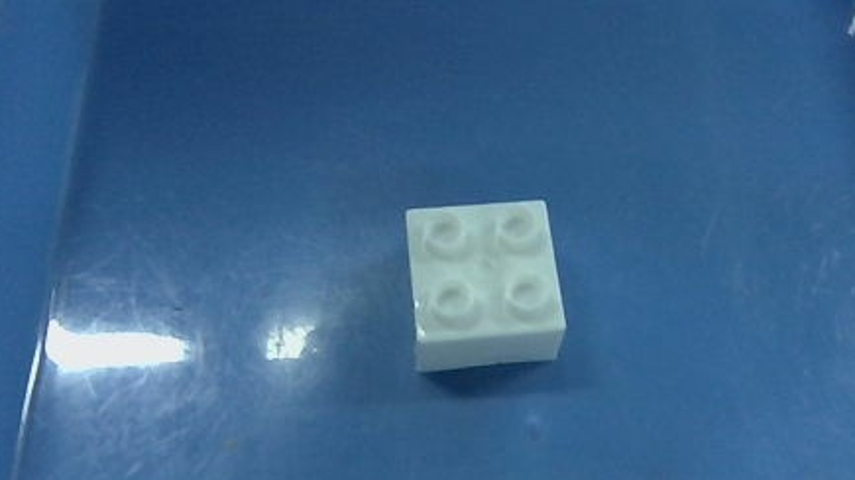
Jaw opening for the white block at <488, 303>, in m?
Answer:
Somewhere near 0.031 m.
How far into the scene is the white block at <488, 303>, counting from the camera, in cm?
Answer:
Roughly 19.6 cm from the viewpoint.
